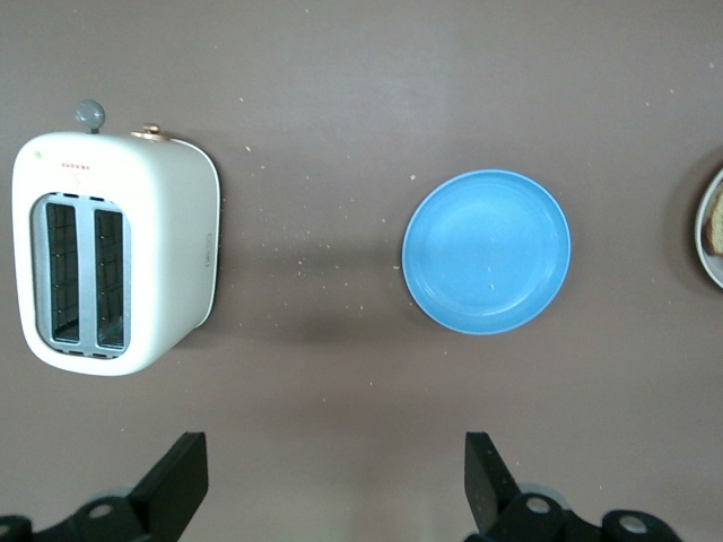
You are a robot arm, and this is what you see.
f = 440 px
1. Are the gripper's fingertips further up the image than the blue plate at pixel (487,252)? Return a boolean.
false
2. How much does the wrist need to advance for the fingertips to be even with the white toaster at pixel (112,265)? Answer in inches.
approximately 10.0 inches
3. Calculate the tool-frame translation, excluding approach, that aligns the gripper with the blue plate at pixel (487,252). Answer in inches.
right by 6.2 inches and up by 2.3 inches
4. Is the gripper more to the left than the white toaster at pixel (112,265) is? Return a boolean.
false
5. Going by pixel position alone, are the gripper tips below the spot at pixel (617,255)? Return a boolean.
true
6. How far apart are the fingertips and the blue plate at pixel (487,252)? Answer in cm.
approximately 41.2 centimeters
